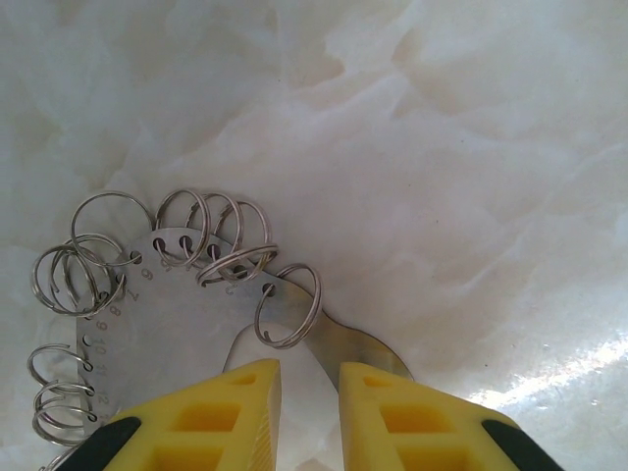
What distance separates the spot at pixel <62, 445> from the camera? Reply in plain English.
15.0 centimeters.
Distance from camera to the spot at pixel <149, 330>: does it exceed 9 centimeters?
yes
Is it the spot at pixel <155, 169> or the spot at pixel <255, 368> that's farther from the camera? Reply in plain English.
The spot at pixel <155, 169>, by depth.
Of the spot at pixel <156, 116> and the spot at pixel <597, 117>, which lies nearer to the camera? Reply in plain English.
The spot at pixel <597, 117> is in front.
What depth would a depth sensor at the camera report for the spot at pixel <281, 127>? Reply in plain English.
It's 10.3 centimeters away.
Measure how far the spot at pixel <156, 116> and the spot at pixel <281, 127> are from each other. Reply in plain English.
Just about 3.9 centimeters.
